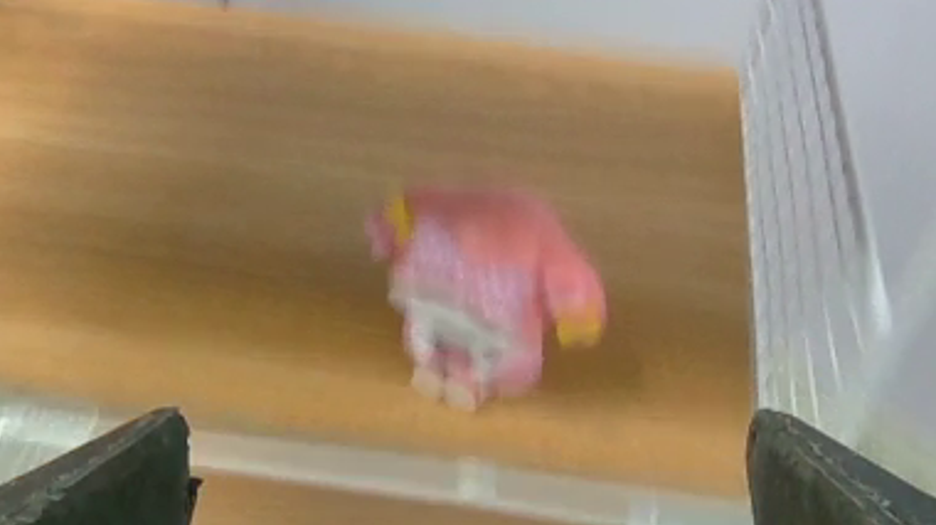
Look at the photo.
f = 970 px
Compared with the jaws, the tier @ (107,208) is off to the left.
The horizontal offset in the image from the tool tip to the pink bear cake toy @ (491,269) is 0.3 cm right.
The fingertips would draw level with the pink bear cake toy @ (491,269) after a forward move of 6.3 cm.
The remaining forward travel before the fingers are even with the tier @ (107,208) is 13.2 cm.
